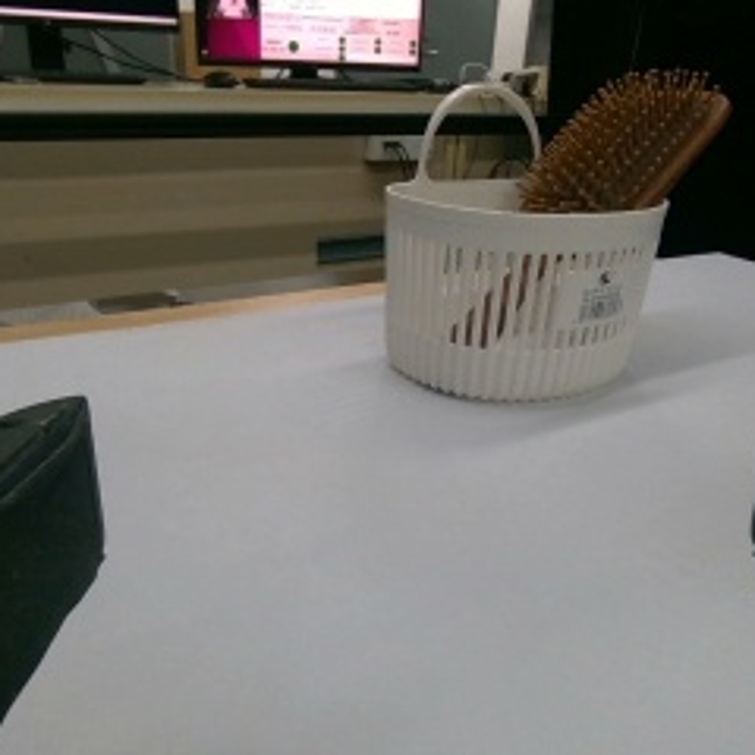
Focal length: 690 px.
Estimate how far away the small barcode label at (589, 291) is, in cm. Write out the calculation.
True size ≈ 3.0 cm
Endpoints: (589, 268), (589, 325)
Size in pixels = 325 - 268 = 57 px
Depth = focal length × true size / size in pixels = 690 × 3.0 / 57 = 36.3 cm
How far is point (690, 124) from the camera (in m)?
0.382
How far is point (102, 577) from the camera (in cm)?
23.2
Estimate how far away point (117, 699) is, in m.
0.187
